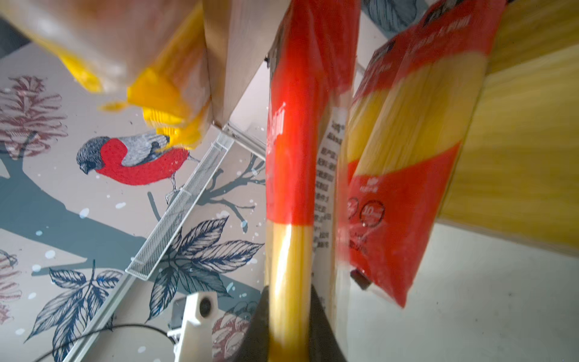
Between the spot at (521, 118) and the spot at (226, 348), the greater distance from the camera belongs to the spot at (226, 348).
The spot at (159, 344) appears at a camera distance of 530 millimetres.
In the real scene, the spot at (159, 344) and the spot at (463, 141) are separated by 742 millimetres, point to point.
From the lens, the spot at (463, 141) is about 152 millimetres away.
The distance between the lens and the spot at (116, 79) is 61 millimetres.
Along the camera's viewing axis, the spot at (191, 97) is 123 millimetres out.
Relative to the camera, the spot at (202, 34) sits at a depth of 96 millimetres.
